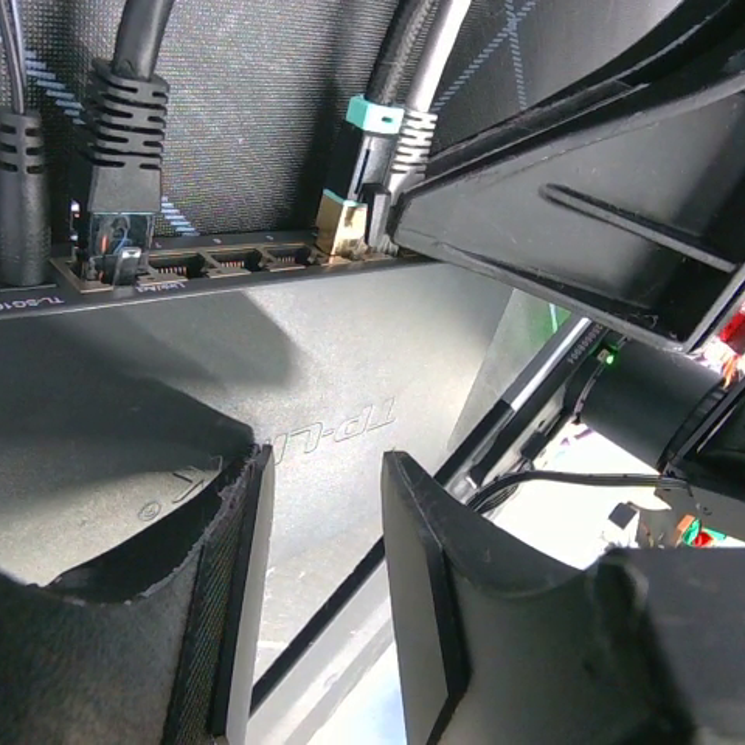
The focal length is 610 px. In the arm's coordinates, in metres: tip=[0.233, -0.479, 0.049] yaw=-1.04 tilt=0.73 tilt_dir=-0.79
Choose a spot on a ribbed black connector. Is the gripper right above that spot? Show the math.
Ribbed black connector: at (19, 225)
Going straight down, the gripper lands at: (298, 429)
Offset right in the picture ≈ -0.044 m
Offset up in the picture ≈ 0.067 m
Picture right, in the arm's axes = (cos(yaw), sin(yaw)) = (cos(-1.04), sin(-1.04)) = (0.506, -0.862)
Picture up, in the arm's axes = (-sin(yaw), cos(yaw)) = (0.862, 0.506)
Move = offset right × picture right + offset up × picture up = -0.044 × (0.506, -0.862) + 0.067 × (0.862, 0.506) = (0.035, 0.072) m
Goal = tip + move = (0.233, -0.479) + (0.035, 0.072) = (0.268, -0.407) m
Distance to move = √(0.035² + 0.072²) = 0.080 m
Lined up (within 0.02 m)? 0.080 ≥ 0.02, so no
